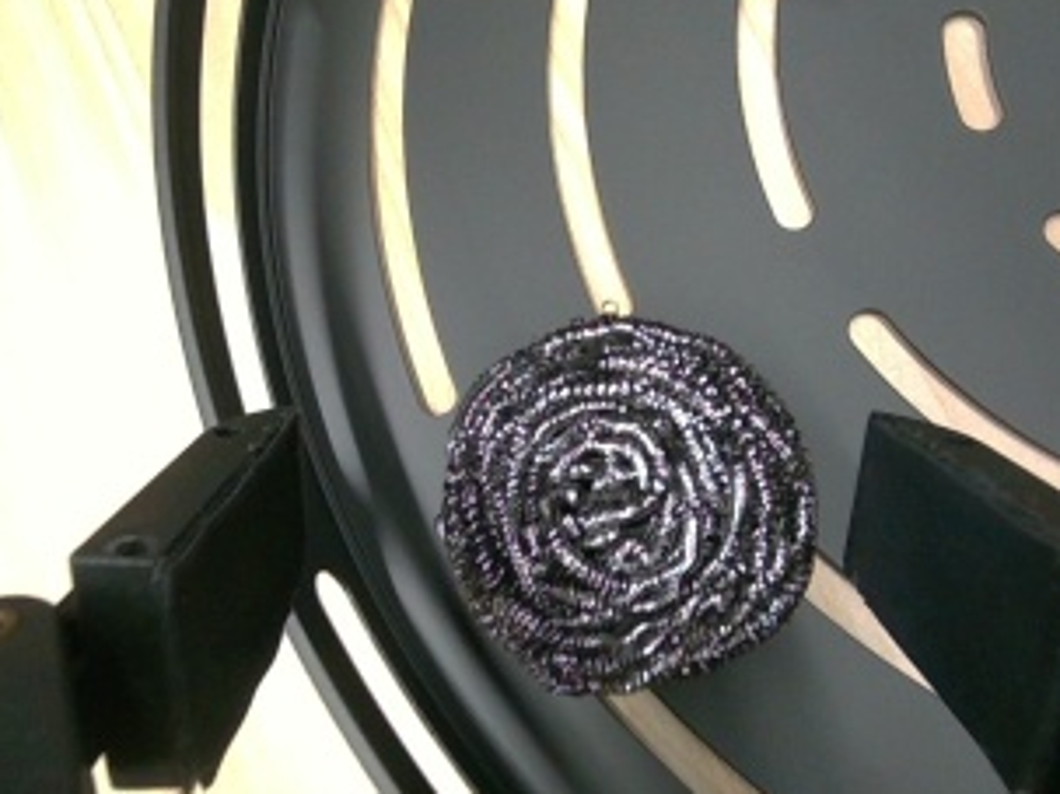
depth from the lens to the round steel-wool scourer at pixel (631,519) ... 0.11 m
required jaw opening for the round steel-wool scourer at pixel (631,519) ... 0.06 m
